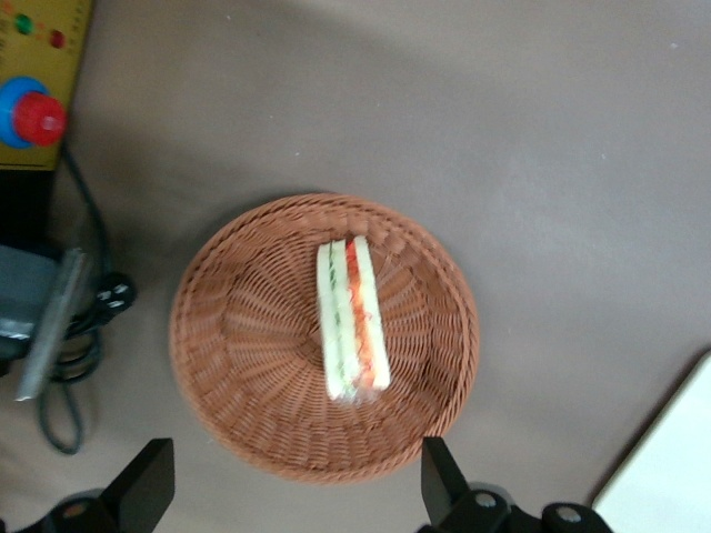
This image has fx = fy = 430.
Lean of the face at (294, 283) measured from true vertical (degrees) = 82
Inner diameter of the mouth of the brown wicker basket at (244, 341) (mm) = 274
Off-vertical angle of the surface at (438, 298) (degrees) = 29
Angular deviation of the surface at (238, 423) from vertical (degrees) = 35
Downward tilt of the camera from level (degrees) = 78
